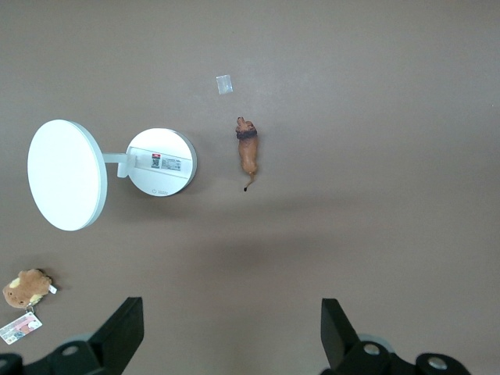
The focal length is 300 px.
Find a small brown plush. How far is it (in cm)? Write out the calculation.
Position in the image: (25, 292)
Opposite edges: (16, 278), (38, 300)
Apparent span = √((38 − 16)² + (300 − 278)²) = 31 px
Actual span ≈ 5.7 cm
Depth = focal length × actual span / apparent span = 300 × 5.7 / 31 = 55.2 cm
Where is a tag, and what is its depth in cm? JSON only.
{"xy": [25, 324], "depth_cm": 60.6}
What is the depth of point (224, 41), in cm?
51.4
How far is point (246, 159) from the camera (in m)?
0.50
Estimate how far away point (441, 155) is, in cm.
54.0
